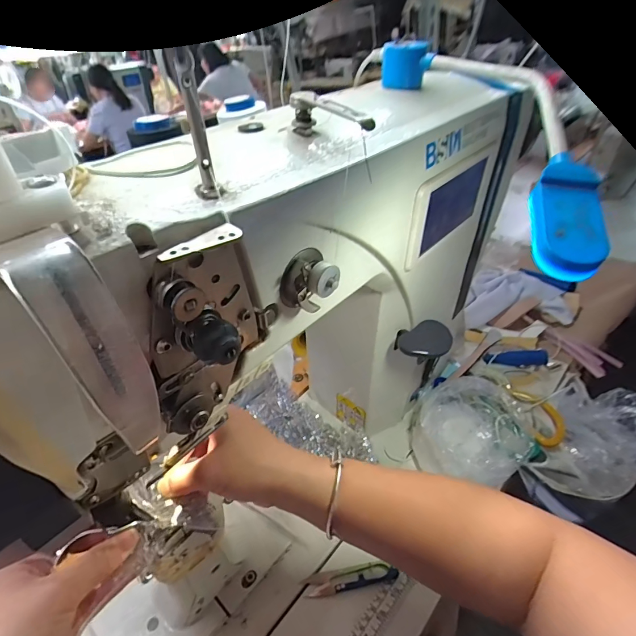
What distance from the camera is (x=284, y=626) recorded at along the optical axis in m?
0.40

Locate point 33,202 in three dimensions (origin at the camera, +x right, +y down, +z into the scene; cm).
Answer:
(-10.2, -4.1, 14.1)

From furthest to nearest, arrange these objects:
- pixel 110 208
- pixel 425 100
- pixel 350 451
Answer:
pixel 350 451
pixel 425 100
pixel 110 208

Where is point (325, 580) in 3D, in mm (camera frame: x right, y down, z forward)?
(8, 281, 423)

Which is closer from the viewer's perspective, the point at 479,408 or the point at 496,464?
the point at 496,464

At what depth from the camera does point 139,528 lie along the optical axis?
0.29 m

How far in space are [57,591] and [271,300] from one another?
211mm

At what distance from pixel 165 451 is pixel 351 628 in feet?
0.90

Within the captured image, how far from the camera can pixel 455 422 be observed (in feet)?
1.72

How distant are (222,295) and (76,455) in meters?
0.10

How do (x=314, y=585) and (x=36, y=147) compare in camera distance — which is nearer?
(x=36, y=147)

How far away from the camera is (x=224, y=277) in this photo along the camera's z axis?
205 mm

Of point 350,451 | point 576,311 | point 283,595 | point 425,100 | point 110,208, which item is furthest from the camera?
point 576,311

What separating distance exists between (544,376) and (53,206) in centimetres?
67.2

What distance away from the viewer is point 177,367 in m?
0.21

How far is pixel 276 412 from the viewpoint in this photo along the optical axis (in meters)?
0.58

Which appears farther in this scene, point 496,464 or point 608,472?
point 608,472

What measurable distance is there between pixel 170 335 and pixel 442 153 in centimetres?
24.9

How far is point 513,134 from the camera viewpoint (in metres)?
0.41

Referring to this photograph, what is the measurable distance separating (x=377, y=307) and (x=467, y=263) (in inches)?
6.30

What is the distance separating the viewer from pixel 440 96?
0.34 metres

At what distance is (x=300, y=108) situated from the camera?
0.25 meters

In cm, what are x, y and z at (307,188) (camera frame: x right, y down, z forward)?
(-0.6, -7.3, 22.2)
